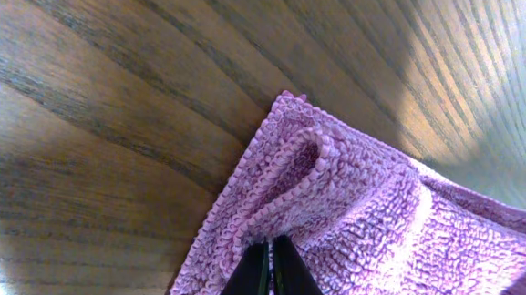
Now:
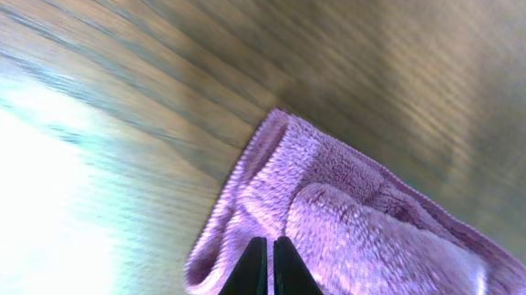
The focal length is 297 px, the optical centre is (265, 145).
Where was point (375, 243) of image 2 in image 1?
out of view
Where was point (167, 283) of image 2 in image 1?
out of view
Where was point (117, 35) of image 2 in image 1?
out of view
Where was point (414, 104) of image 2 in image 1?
[425, 25]
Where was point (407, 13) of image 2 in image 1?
out of view
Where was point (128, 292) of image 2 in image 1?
out of view
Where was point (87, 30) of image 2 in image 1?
out of view
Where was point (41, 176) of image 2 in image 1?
out of view
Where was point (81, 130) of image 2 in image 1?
out of view
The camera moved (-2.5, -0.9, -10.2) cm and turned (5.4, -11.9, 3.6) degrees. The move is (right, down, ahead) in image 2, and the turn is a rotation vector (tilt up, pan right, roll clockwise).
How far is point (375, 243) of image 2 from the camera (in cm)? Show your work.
Match in image 1: out of view, so can't triangulate
Depth by eye: about 13.3 cm
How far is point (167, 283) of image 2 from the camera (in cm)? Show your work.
Match in image 1: out of view, so can't triangulate
Depth by eye: about 16.5 cm
